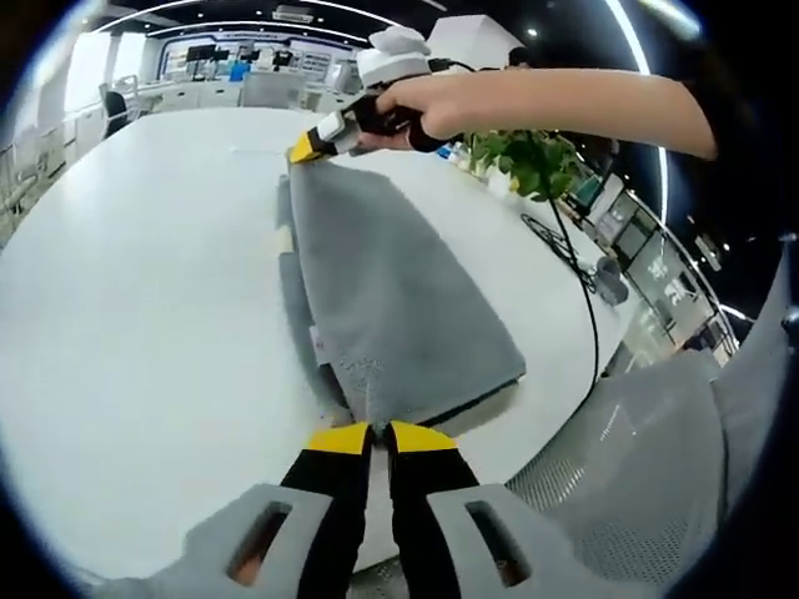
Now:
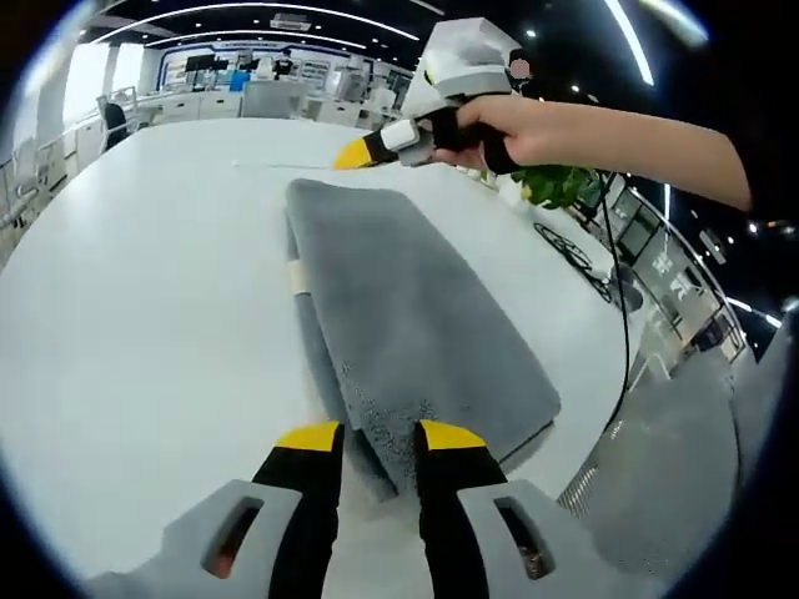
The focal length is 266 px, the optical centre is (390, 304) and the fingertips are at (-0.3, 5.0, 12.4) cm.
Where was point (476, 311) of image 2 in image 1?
[449, 285]
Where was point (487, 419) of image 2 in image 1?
[452, 376]
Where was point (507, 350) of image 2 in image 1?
[476, 313]
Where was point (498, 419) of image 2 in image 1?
[462, 377]
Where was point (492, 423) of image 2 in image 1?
[457, 379]
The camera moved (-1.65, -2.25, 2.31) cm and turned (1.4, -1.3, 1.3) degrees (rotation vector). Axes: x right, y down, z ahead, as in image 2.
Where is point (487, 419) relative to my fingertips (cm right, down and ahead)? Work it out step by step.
In image 1: (452, 376)
Lens distortion: too large to triangulate
Depth: about 15.4 cm
Right of the camera: about 6.3 cm
Down from the camera: about 7.6 cm
From the fingertips = (right, down, depth) - fingertips = (6.3, 7.6, 15.4) - (-0.3, 5.0, 12.4) = (6.6, 2.6, 3.0) cm
Between the fingers? no
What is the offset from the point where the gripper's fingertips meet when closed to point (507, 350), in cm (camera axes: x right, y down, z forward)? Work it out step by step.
In image 1: (476, 313)
Lens distortion: too large to triangulate
Depth: about 20.7 cm
Right of the camera: about 9.9 cm
Down from the camera: about 3.9 cm
From the fingertips = (right, down, depth) - fingertips = (9.9, 3.9, 20.7) - (-0.3, 5.0, 12.4) = (10.2, -1.1, 8.3) cm
Between the fingers? no
